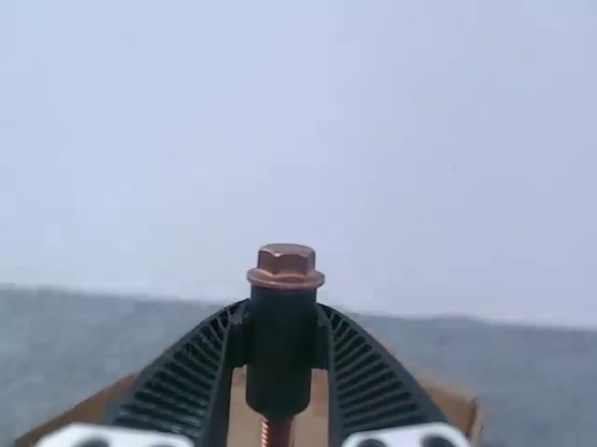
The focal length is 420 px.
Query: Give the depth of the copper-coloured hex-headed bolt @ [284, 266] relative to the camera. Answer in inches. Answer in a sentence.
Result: Seen from the camera, the copper-coloured hex-headed bolt @ [284, 266] lies at a depth of 4.3 inches.
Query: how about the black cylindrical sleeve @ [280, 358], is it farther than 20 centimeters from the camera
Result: no
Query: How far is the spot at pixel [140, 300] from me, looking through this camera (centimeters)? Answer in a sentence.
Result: Measured from the camera, the spot at pixel [140, 300] is 43.0 centimeters away.
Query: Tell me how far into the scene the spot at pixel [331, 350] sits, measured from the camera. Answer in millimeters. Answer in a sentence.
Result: In camera coordinates, the spot at pixel [331, 350] has a depth of 99 millimeters.
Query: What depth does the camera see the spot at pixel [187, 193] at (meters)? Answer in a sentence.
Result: The spot at pixel [187, 193] has a depth from the camera of 0.407 meters.
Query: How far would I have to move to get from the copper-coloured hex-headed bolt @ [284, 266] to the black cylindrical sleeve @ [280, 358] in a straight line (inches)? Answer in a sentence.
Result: The segment joining the copper-coloured hex-headed bolt @ [284, 266] and the black cylindrical sleeve @ [280, 358] has a length of 1.0 inches.
